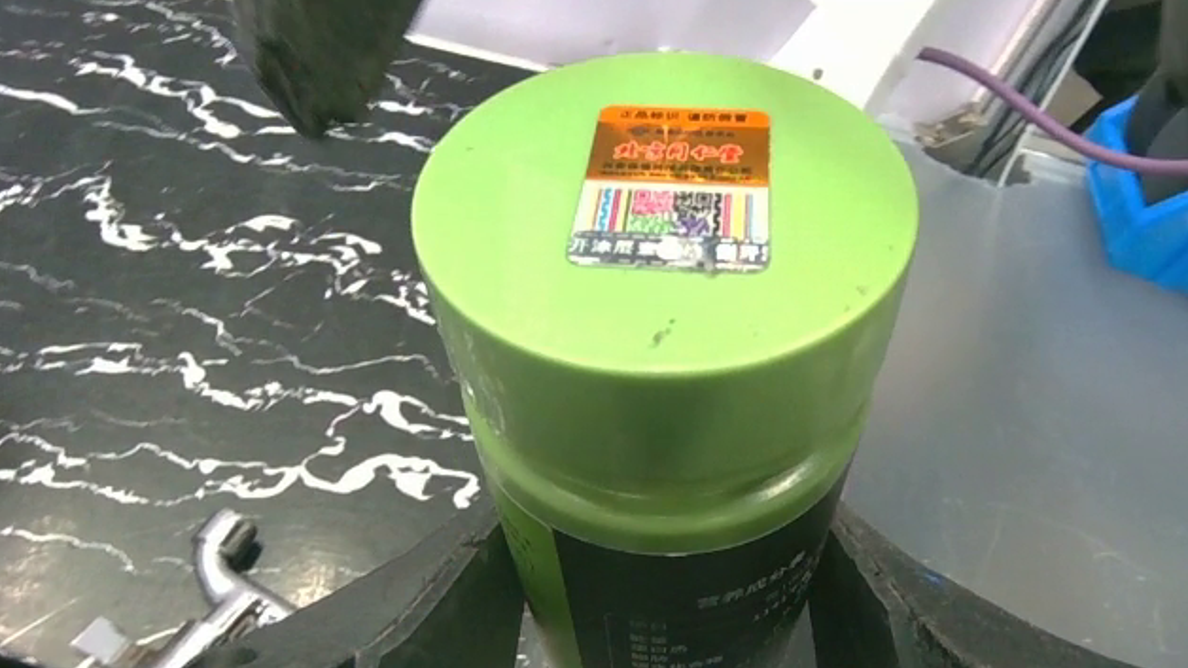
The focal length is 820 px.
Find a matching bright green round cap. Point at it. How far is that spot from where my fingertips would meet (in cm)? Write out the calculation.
Where the fingertips would meet: pixel (664, 508), depth ≈ 14.9 cm
Matching bright green round cap: pixel (661, 379), depth ≈ 6.5 cm
Ahead = object depth - fingertip depth = 6.5 - 14.9 = -8.4 cm
Right of the fingertips ≈ 0.1 cm
Down from the fingertips ≈ -2.0 cm
Total distance = sqrt(ahead^2 + right^2 + down^2) = sqrt((-8.4)^2 + 0.1^2 + (-2.0)^2) = 8.6 cm
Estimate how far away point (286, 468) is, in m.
0.411
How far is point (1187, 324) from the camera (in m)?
0.693
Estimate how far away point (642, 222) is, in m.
0.075
